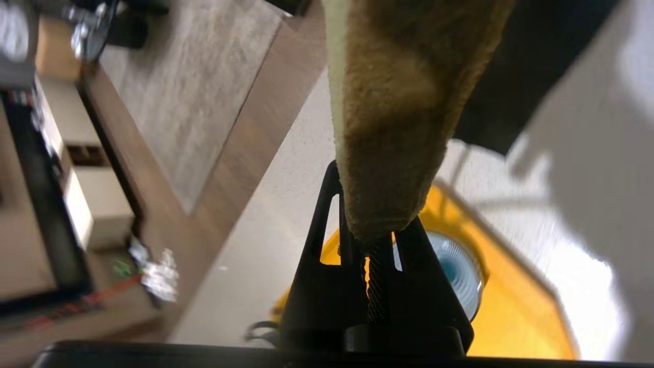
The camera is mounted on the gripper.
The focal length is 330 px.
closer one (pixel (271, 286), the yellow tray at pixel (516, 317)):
yellow tray at pixel (516, 317)
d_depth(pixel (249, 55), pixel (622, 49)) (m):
1.53
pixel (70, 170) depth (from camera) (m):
2.69
